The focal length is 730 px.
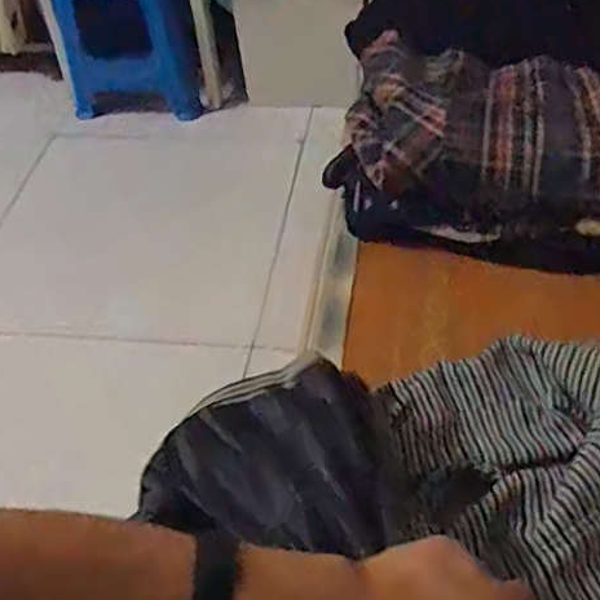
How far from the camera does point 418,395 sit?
0.738 metres

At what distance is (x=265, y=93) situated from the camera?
5.864 ft

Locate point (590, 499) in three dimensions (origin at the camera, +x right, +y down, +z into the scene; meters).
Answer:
(0.251, 0.173, 0.615)

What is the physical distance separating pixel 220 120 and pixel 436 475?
1.302 meters

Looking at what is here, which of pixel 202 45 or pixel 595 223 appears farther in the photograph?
pixel 202 45

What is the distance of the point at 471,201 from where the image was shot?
0.869 m

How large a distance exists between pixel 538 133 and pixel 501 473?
0.402 meters

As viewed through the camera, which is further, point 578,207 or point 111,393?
point 111,393

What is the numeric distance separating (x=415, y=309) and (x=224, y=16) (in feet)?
3.469

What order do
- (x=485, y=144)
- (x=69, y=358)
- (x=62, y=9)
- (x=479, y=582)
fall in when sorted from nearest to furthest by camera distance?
(x=479, y=582) < (x=485, y=144) < (x=69, y=358) < (x=62, y=9)

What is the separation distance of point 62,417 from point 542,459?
37.55 inches

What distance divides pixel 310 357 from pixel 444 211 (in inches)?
12.44

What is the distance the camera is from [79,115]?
1.846 m

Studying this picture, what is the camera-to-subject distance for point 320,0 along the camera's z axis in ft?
5.216

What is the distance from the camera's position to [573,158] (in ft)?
2.726

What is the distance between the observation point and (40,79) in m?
1.861

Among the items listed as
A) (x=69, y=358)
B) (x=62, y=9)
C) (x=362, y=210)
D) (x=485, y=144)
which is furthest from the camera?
(x=62, y=9)

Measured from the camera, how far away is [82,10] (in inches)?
64.32

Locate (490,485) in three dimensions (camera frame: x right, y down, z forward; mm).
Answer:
(175, 170, 657)

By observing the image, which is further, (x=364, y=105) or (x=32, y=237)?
(x=32, y=237)

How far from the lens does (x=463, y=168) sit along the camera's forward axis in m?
0.856

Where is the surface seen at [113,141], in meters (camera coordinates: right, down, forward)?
(-0.438, -0.372, 1.746)

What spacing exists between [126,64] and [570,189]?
1.234 m
